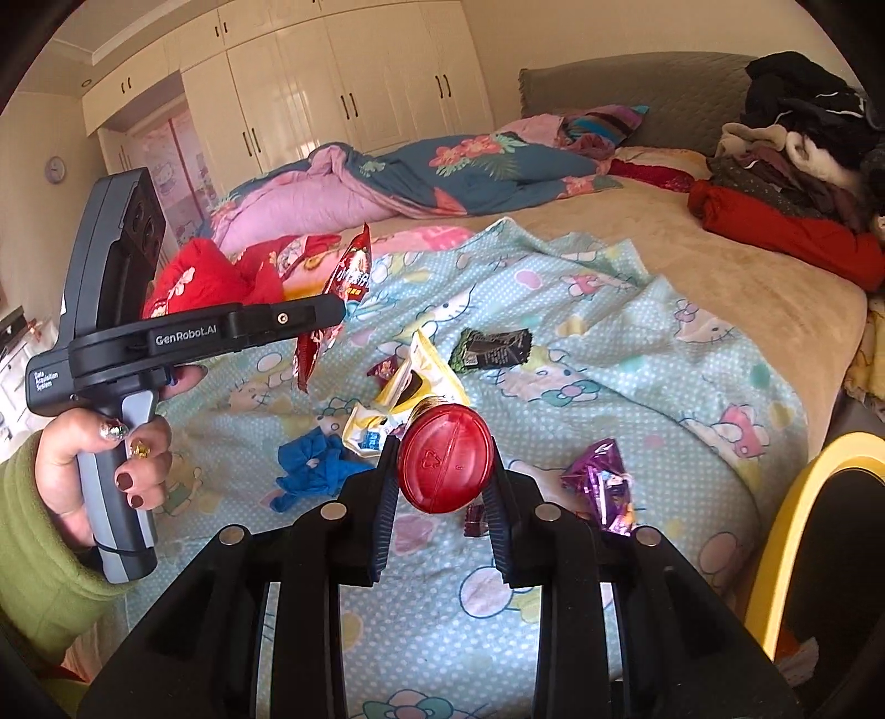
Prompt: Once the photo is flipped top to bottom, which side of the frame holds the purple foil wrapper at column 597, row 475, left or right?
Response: right

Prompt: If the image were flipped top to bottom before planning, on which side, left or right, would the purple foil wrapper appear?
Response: right

